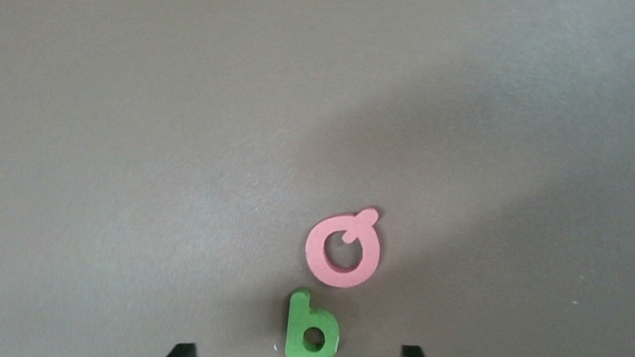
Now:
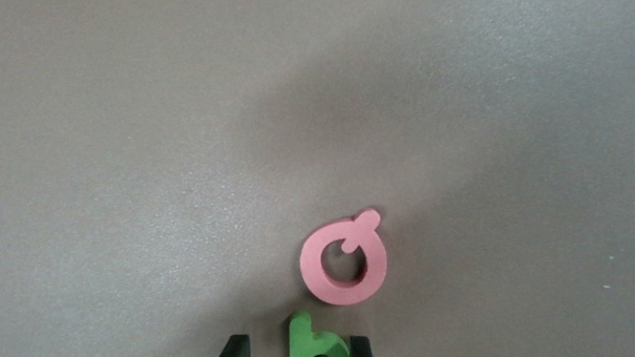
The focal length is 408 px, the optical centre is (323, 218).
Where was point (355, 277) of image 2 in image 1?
[351, 265]
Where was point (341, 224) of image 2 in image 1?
[344, 217]
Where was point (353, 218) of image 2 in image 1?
[355, 214]
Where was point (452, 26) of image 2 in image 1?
[460, 59]
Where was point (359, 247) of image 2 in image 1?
[357, 239]
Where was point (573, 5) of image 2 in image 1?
[569, 51]
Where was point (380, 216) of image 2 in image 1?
[378, 215]
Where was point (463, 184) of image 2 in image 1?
[455, 196]
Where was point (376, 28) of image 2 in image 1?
[393, 55]
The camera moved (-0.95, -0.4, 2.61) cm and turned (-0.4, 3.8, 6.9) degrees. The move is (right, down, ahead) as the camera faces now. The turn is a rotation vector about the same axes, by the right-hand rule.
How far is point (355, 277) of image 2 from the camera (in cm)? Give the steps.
Same point in image 1: (351, 265)
Lens distortion: small
Without the rotation = (351, 265) rotated by (0.4, -3.8, -6.9) degrees = (329, 260)
Disparity in x = 329 - 355 = -26 px
Pixels from centre = 329 - 323 = 6 px
Depth = (focal length · move right - pixels from centre · move ahead) / disparity = (408 · (-0.95) - 6 · 2.61) / (-26) = (-387.6 - 15.66) / (-26) = -403.26 / (-26) = 15.5 cm
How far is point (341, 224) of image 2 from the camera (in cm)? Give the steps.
Same point in image 1: (344, 217)
Lens distortion: small
Without the rotation = (344, 217) rotated by (0.4, -3.8, -6.9) degrees = (317, 213)
Disparity in x = 317 - 341 = -24 px
Pixels from centre = 317 - 323 = -6 px
Depth = (focal length · move right - pixels from centre · move ahead) / disparity = (408 · (-0.95) - (-6) · 2.61) / (-24) = (-387.6 - (-15.66)) / (-24) = -371.94 / (-24) = 15.5 cm
